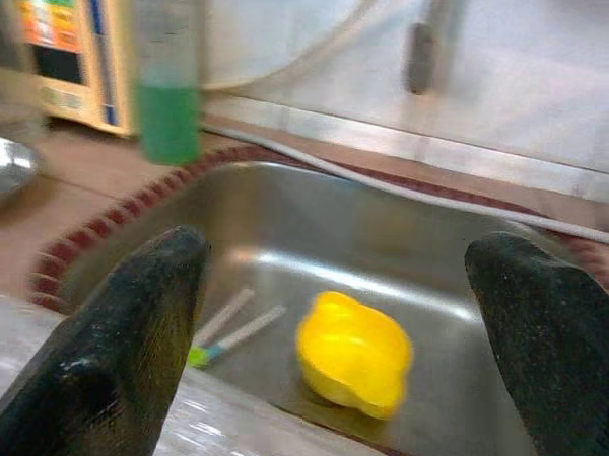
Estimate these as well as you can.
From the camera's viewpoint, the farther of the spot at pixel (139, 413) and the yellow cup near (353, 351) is the yellow cup near (353, 351).
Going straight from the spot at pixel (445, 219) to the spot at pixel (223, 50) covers 0.36 meters.
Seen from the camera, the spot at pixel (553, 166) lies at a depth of 0.49 meters.
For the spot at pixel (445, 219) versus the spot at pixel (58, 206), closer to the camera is the spot at pixel (58, 206).
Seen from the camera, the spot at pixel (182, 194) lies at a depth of 0.42 meters.
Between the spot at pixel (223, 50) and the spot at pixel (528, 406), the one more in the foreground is the spot at pixel (528, 406).
